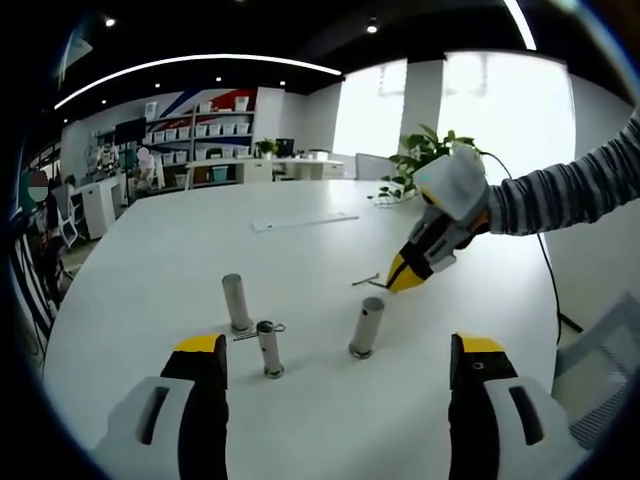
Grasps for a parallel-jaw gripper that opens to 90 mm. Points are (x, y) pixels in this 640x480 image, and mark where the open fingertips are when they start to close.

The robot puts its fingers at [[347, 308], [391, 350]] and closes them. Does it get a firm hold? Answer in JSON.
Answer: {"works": true}

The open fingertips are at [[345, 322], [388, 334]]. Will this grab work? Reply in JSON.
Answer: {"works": true}

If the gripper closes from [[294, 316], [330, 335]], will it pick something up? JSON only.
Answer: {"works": false, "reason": "misses"}

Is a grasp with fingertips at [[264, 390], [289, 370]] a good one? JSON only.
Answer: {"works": false, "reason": "misses"}

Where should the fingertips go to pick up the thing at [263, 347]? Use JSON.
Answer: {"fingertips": [[247, 353], [291, 348]]}

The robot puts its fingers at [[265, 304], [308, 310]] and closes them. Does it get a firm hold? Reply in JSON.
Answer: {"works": false, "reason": "misses"}

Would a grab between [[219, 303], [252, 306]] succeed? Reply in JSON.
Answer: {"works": true}

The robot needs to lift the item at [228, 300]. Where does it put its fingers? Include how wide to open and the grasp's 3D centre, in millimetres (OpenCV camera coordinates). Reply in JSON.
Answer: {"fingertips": [[219, 312], [251, 294]], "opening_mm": 41, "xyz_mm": [-97, 57, 189]}

